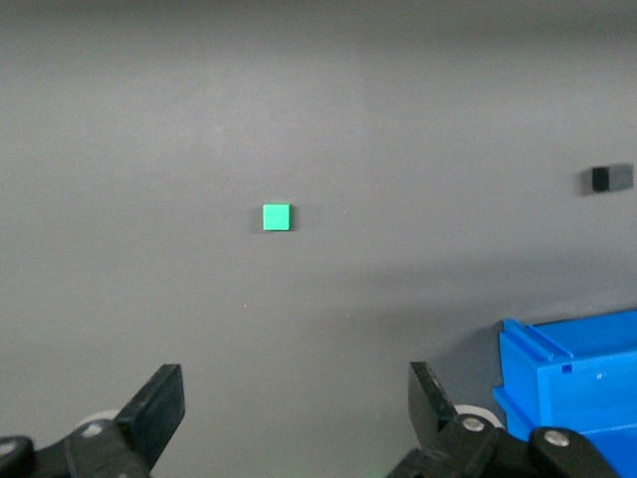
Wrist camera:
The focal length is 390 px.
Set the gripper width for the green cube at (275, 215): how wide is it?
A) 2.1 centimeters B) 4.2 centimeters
B
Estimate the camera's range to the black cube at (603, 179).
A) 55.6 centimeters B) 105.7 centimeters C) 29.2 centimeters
A
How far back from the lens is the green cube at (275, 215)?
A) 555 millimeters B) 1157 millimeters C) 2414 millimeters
A
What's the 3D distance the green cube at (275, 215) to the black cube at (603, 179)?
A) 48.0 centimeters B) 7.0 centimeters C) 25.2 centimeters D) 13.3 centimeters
A
